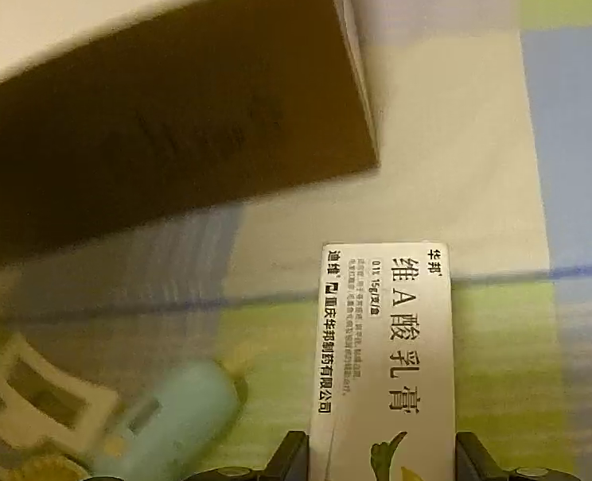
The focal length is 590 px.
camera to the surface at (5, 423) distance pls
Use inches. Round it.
It's 10 inches away.
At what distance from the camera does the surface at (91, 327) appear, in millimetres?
Its depth is about 295 millimetres.
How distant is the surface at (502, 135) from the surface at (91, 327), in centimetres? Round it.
Around 23 centimetres, point to point.
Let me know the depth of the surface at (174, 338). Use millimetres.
Approximately 274 millimetres.
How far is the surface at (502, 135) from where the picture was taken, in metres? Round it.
Maybe 0.28 metres.
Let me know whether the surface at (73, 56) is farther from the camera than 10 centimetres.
yes
